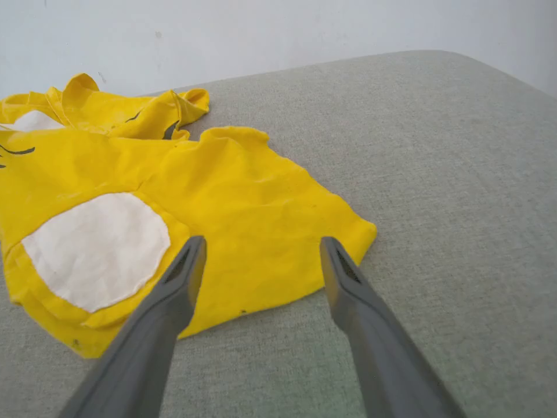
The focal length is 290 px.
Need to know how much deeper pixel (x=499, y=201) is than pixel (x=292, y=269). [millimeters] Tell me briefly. by 28 mm
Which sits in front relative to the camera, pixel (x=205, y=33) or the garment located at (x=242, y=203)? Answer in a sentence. It looks like the garment located at (x=242, y=203) is nearer.
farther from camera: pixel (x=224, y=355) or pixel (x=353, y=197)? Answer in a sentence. The more distant is pixel (x=353, y=197).
